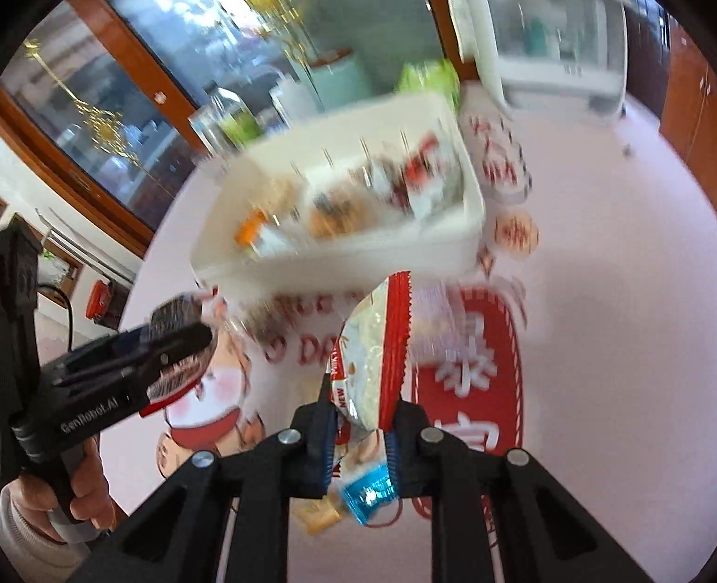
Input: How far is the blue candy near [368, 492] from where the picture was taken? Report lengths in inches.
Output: 7.6 in.
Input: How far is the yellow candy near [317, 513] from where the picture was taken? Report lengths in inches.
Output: 7.4 in.
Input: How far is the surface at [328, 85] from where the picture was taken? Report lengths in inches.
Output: 16.6 in.
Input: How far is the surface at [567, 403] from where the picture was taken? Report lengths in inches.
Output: 7.0 in.
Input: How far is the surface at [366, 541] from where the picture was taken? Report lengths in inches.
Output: 7.0 in.
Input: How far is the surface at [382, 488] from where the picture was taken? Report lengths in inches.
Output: 7.6 in.
